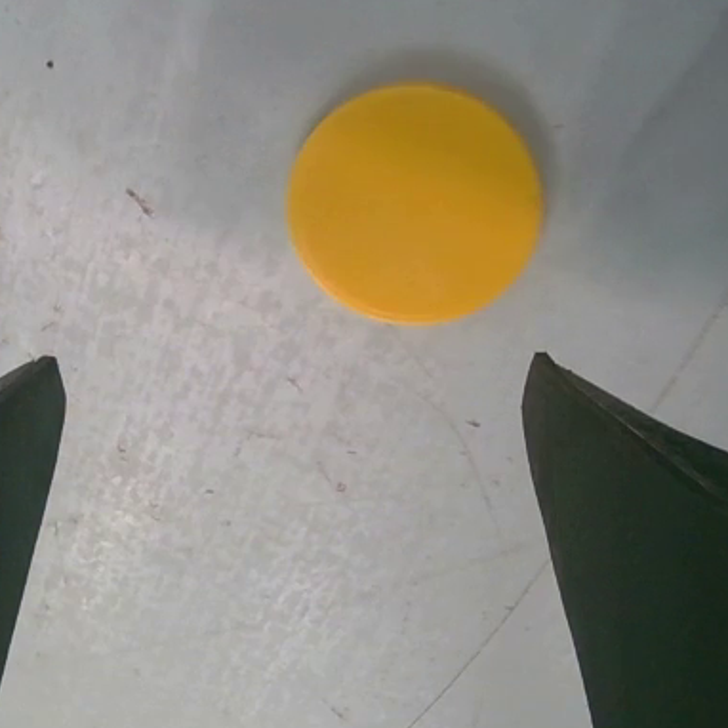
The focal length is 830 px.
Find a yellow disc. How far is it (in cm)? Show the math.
Location: (414, 201)
Opposite edges: (286, 203), (544, 203)
Span in pixels = 544 - 286 = 258 px
Real span ≈ 5.0 cm
Distance = focal length * real span / span in pixels = 830 * 5.0 / 258 = 16.1 cm
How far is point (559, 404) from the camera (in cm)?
12.9
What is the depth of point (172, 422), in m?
0.201
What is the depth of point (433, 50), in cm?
15.1
